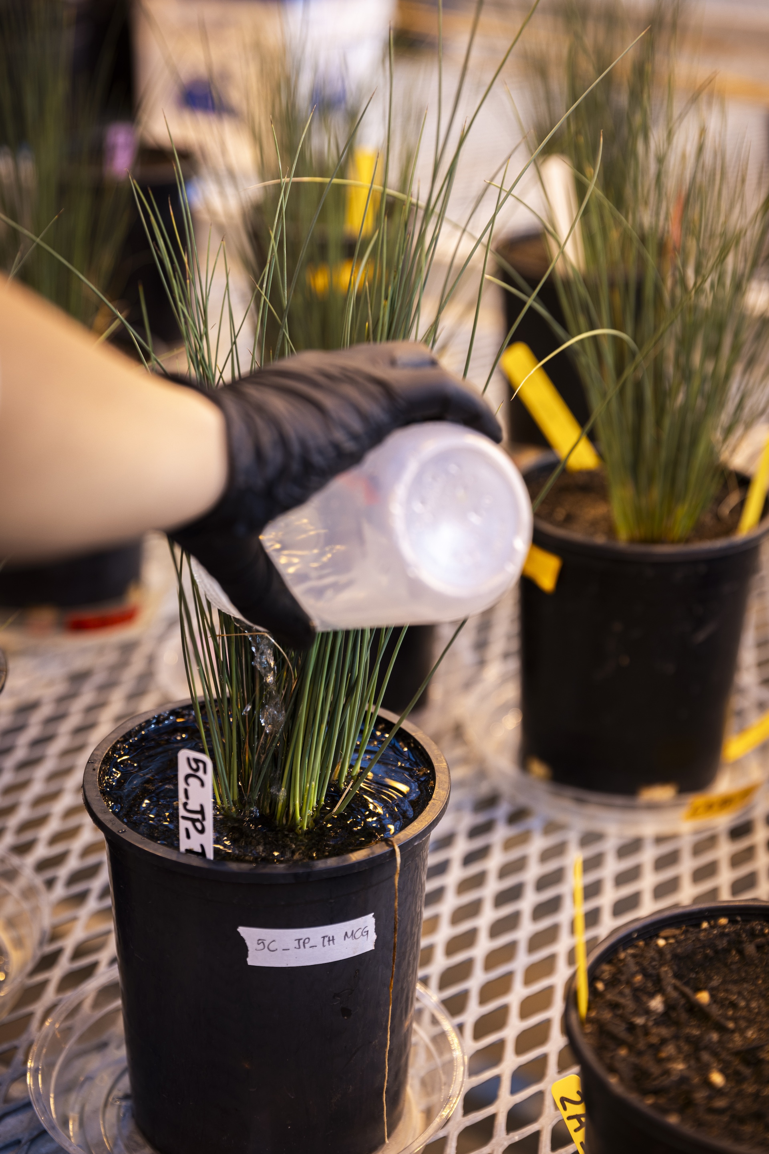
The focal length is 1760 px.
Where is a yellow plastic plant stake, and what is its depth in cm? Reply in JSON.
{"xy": [580, 939], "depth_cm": 75.5}
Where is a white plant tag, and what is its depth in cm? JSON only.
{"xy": [309, 943], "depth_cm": 77.2}
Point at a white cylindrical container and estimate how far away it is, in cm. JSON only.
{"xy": [403, 534], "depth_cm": 66.2}
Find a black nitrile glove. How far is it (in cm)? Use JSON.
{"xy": [308, 453], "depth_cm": 65.5}
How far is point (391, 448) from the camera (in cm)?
67.5
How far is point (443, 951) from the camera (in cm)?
100.0
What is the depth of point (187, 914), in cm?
77.6
